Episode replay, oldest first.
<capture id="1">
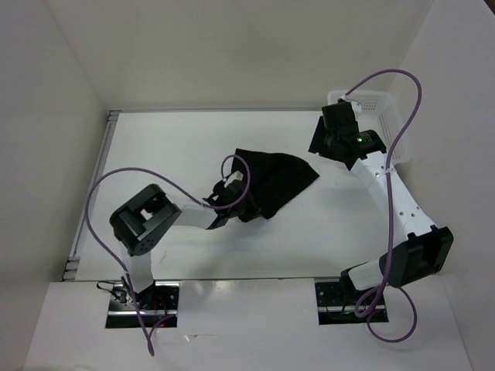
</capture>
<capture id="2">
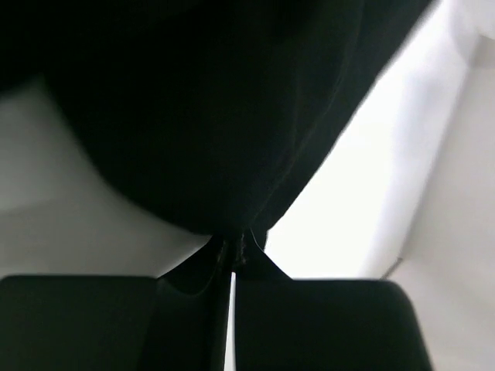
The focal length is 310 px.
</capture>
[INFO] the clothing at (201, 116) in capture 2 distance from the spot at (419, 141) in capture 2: 34.6 centimetres
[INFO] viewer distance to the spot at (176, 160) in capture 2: 11.8 centimetres
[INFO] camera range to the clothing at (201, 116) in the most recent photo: 12.0 centimetres
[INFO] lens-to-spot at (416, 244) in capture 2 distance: 58.8 centimetres
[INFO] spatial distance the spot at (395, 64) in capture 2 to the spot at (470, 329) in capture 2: 55.2 centimetres
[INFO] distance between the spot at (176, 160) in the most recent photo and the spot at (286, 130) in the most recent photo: 6.4 centimetres
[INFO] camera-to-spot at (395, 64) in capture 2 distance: 24.5 centimetres
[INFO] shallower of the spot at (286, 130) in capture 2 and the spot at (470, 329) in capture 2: the spot at (286, 130) in capture 2
